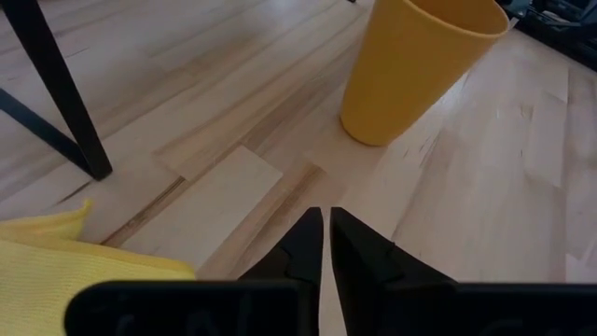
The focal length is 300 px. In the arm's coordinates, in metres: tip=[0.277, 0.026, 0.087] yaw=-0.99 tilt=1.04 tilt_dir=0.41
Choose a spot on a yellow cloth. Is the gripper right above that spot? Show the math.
Yellow cloth: pixel (52, 265)
Spot straight below the gripper: (273, 297)
Offset right in the picture ~ -0.111 m
Offset up in the picture ~ 0.000 m
Picture right, in the arm's axes = (cos(yaw), sin(yaw)) = (cos(-0.99), sin(-0.99)) = (0.549, -0.836)
Picture up, in the arm's axes = (-sin(yaw), cos(yaw)) = (0.836, 0.549)
Move = offset right * picture right + offset up * picture up = -0.111 * (0.549, -0.836) + 0.000 * (0.836, 0.549) = (-0.061, 0.093) m
New position = tip + move = (0.277, 0.026) + (-0.061, 0.093) = (0.216, 0.119) m
Distance to move = sqrt((-0.061)**2 + 0.093**2) = 0.111 m
Lined up (within 0.02 m)? 0.111 >= 0.02, so no
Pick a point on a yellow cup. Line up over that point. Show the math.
Yellow cup: pixel (427, 37)
Spot straight below the gripper: (273, 297)
Offset right in the picture ~ 0.063 m
Offset up in the picture ~ 0.125 m
Picture right, in the arm's axes = (cos(yaw), sin(yaw)) = (cos(-0.99), sin(-0.99)) = (0.549, -0.836)
Picture up, in the arm's axes = (-sin(yaw), cos(yaw)) = (0.836, 0.549)
Move = offset right * picture right + offset up * picture up = 0.063 * (0.549, -0.836) + 0.125 * (0.836, 0.549) = (0.139, 0.016) m
New position = tip + move = (0.277, 0.026) + (0.139, 0.016) = (0.416, 0.042) m
Distance to move = sqrt(0.139**2 + 0.016**2) = 0.140 m
Lined up before moving (within 0.02 m)? 0.140 >= 0.02, so no
